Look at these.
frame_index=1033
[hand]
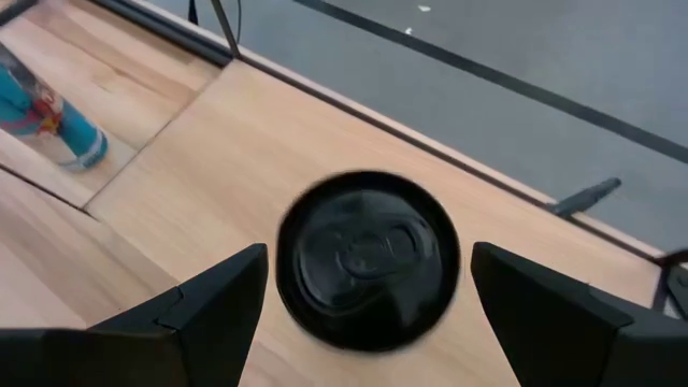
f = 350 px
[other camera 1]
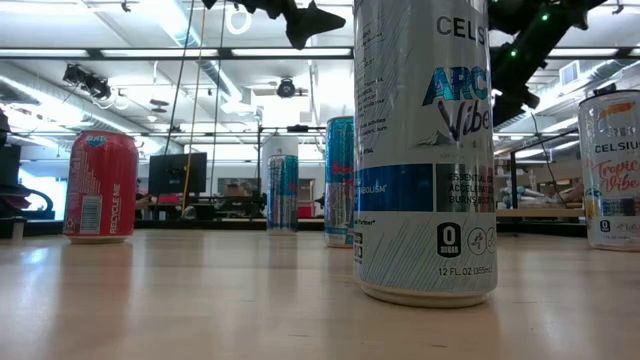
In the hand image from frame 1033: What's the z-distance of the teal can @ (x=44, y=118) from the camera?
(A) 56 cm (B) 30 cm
(B)
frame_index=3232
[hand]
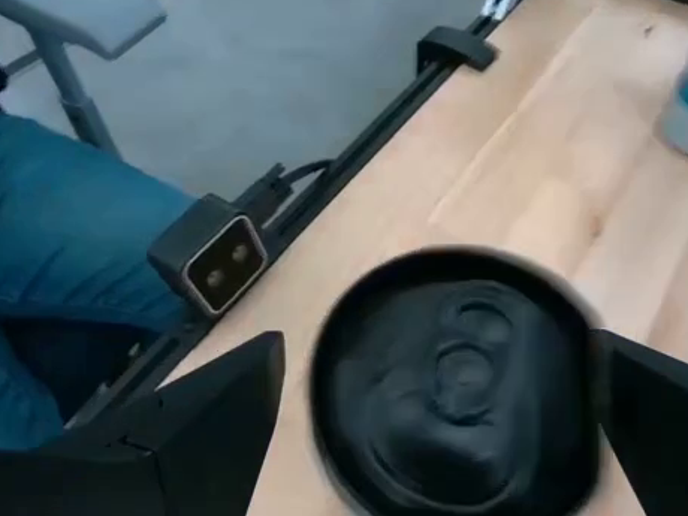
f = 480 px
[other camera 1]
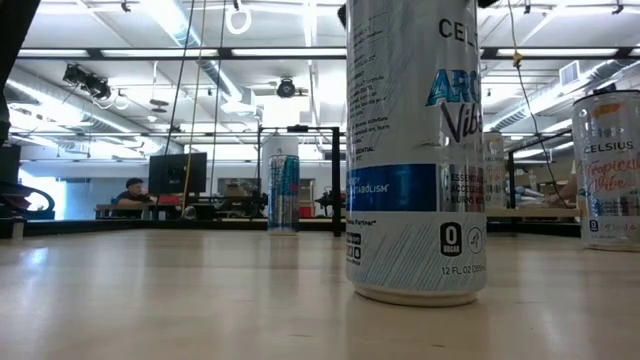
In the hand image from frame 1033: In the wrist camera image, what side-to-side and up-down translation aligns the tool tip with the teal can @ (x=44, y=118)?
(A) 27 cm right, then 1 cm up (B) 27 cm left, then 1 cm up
(B)
